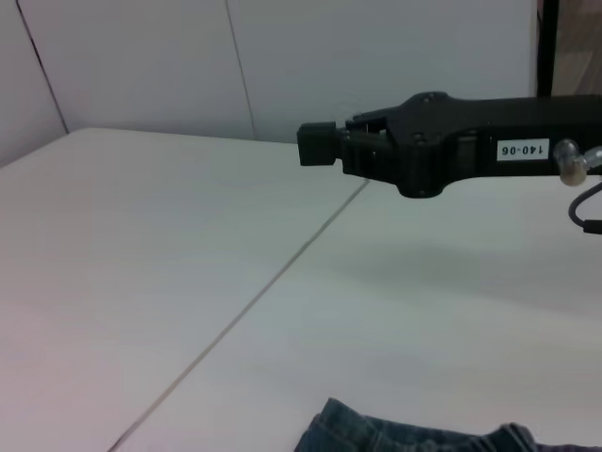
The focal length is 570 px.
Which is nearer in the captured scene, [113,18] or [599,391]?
[599,391]

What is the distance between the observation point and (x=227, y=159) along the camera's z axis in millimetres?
791

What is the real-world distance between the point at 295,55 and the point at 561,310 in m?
0.459

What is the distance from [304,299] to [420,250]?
119 mm

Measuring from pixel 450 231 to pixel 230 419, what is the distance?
10.84 inches

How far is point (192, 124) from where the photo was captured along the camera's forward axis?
0.884 m

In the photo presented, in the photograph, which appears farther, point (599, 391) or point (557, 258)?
point (557, 258)

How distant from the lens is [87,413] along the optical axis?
422mm

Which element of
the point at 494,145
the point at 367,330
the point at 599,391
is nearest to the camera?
the point at 494,145

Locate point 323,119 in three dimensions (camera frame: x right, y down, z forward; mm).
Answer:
(37, -148, 770)

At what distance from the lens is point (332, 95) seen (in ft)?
2.437

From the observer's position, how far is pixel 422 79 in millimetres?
677

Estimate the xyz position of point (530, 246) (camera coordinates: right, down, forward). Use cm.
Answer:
(20.5, 1.5, 50.4)

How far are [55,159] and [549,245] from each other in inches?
28.58

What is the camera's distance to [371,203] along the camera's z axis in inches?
24.26

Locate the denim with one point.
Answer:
(404,438)

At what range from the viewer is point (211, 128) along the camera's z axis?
0.872 metres

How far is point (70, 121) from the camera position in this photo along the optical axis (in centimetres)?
99.8
